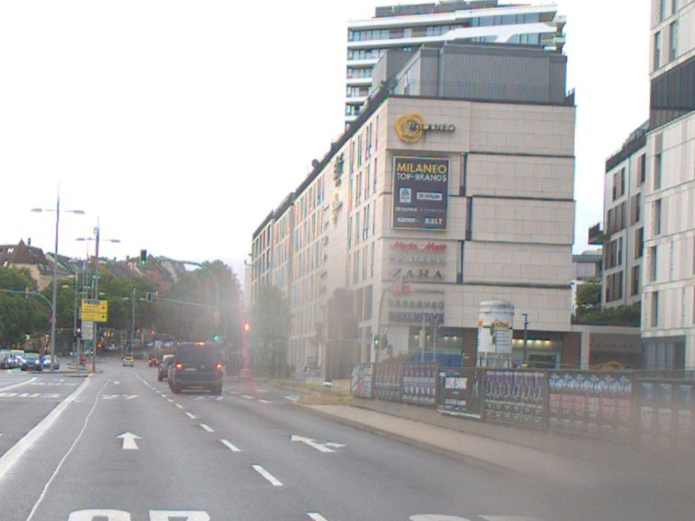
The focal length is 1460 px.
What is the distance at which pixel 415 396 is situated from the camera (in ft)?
109

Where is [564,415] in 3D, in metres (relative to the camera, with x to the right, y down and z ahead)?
(3.20, 2.21, 22.23)

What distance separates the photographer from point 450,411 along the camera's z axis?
29.9 meters

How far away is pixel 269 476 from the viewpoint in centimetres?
1870

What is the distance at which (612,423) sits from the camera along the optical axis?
20196 millimetres

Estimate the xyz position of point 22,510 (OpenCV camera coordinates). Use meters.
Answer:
(-3.17, 2.33, 13.94)

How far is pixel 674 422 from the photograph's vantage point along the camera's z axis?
18.0 m

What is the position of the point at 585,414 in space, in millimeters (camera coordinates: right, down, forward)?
(3366, 2116, 21309)

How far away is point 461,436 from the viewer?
27.0 m

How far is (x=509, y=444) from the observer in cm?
2421

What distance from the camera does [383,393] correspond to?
3775cm

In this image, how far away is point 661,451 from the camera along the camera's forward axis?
18.1 meters
